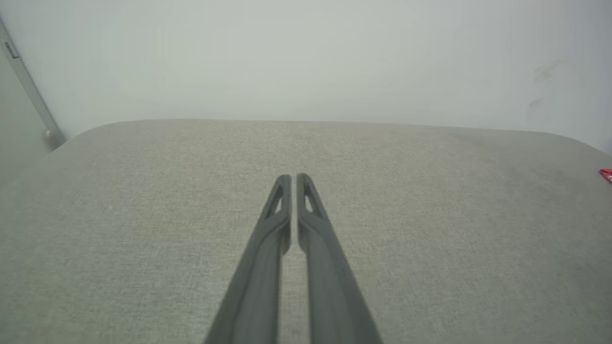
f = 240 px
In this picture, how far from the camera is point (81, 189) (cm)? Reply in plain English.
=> The depth is 28.2 cm.
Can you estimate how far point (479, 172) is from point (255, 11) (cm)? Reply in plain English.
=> roughly 53.7 cm
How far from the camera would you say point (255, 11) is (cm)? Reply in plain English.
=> It's roughly 50.7 cm from the lens.
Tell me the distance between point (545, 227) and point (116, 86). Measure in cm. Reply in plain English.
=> Just about 88.6 cm.
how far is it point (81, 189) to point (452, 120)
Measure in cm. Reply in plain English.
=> About 84.3 cm.
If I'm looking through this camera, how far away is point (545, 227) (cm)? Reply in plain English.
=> 26.7 cm or so.
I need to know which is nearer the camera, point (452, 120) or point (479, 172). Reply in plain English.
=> Point (479, 172) is closer to the camera.
